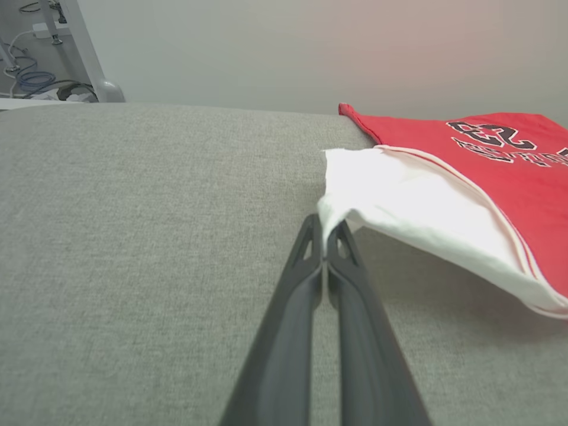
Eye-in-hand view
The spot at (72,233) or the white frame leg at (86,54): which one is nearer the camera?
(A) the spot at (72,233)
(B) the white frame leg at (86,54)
(A)

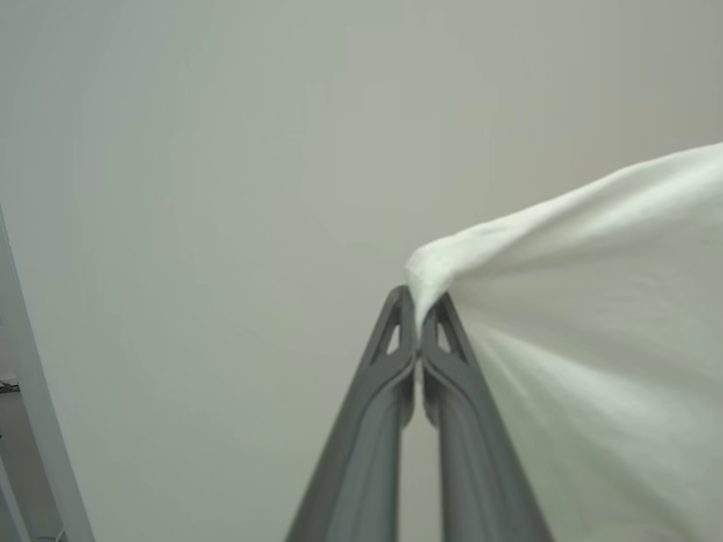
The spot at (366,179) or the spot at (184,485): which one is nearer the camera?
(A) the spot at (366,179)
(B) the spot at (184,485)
(A)

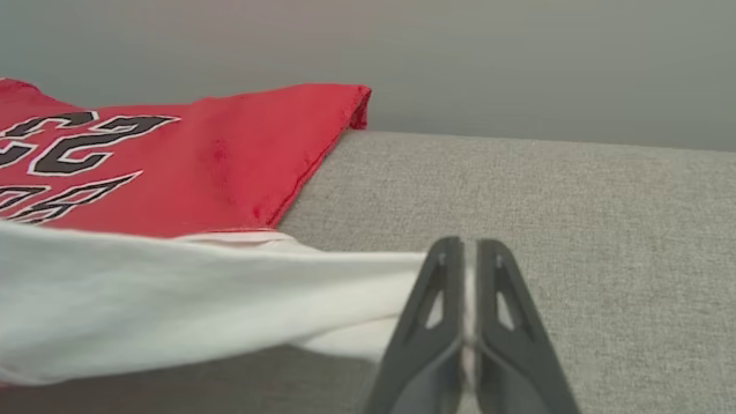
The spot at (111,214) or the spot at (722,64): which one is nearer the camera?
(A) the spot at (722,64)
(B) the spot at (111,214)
(B)

